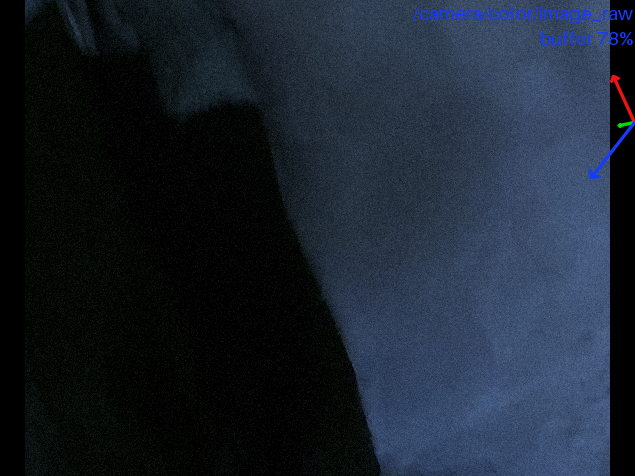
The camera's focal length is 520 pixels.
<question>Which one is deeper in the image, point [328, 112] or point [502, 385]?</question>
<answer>Point [328, 112]</answer>
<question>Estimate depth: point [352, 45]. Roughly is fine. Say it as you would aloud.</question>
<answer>One hundred forty-five millimetres</answer>
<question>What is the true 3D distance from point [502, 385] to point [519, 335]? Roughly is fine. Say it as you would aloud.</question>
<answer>Thirteen millimetres</answer>
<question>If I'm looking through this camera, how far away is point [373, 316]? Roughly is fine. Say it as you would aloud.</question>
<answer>One hundred thirty-one millimetres</answer>
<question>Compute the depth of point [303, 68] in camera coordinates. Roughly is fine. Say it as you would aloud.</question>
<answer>One hundred forty-seven millimetres</answer>
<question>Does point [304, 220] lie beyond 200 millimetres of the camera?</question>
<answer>No</answer>
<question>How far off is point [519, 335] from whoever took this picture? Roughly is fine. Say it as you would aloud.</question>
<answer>One hundred twenty-one millimetres</answer>
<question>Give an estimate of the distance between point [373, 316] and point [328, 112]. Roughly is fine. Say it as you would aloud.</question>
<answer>Fifty-seven millimetres</answer>
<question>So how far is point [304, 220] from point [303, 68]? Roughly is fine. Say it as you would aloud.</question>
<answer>Forty-six millimetres</answer>
